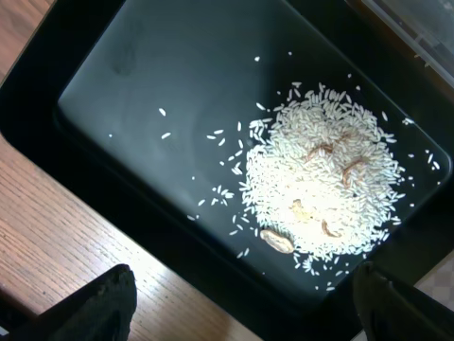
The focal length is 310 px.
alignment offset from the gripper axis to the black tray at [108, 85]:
Left: 9 cm, up: 3 cm.
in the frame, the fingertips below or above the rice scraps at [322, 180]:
Below.
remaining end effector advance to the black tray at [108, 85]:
15 cm.
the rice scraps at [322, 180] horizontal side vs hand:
Right.
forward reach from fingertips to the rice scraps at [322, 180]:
12 cm.
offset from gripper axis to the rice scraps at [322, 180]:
Right: 6 cm, down: 3 cm.
